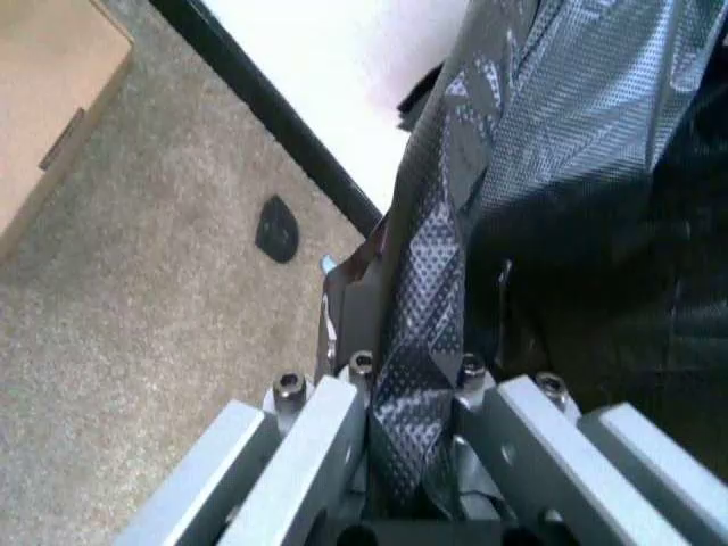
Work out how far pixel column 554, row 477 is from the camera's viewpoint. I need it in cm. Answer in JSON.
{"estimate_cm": 6.6}

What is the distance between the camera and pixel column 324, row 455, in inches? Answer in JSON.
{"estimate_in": 2.7}

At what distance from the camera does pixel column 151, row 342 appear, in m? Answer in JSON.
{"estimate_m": 0.362}

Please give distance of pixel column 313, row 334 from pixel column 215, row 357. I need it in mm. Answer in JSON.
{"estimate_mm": 134}

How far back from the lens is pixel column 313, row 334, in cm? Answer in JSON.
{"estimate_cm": 49.8}

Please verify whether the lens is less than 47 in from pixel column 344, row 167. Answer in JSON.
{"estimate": true}

